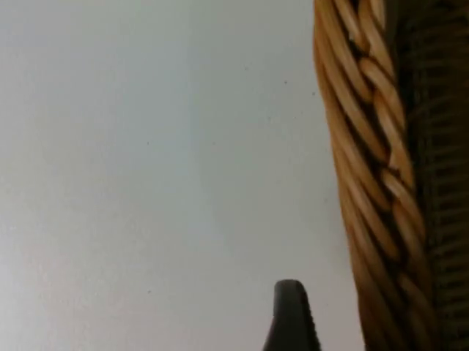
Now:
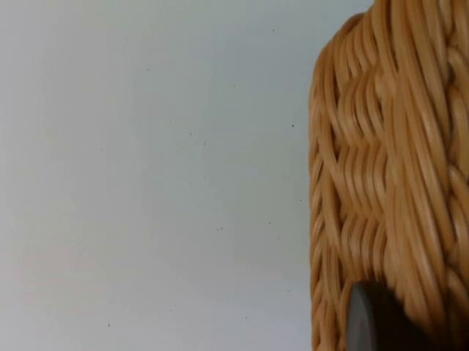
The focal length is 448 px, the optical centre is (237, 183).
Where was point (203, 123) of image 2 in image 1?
[301, 58]
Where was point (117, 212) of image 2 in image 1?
[193, 235]
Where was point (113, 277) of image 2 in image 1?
[209, 336]
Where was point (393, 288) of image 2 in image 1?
on the gripper
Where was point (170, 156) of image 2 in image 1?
[257, 128]
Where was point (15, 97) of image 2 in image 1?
[8, 93]
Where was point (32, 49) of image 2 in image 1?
[14, 13]
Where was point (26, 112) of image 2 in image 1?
[28, 112]
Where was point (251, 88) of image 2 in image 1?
out of view
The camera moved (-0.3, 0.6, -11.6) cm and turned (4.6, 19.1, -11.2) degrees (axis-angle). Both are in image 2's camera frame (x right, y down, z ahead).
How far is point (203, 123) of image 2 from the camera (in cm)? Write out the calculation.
Same point in image 1: (301, 58)
Lens distortion: small
Corrected for the turn = (301, 58) rotated by (-4.6, -19.1, 11.2) degrees = (171, 96)
Parallax in x = 171 - 203 = -32 px
Pixels from centre = 171 - 237 = -66 px
Depth = (focal length · move right - pixels from centre · move ahead) / parallax = (448 · (-0.3) - (-66) · (-11.6)) / (-32) = (-134.4 - 765.6) / (-32) = -900 / (-32) = 28.1 cm
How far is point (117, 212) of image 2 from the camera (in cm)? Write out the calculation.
Same point in image 1: (193, 235)
Lens distortion: small
Corrected for the turn = (193, 235) rotated by (-4.6, -19.1, 11.2) degrees = (15, 253)
Parallax in x = 15 - 117 = -102 px
Pixels from centre = 15 - 237 = -222 px
Depth = (focal length · move right - pixels from centre · move ahead) / parallax = (448 · (-0.3) - (-222) · (-11.6)) / (-102) = (-134.4 - 2575.2) / (-102) = -2709.6 / (-102) = 26.6 cm
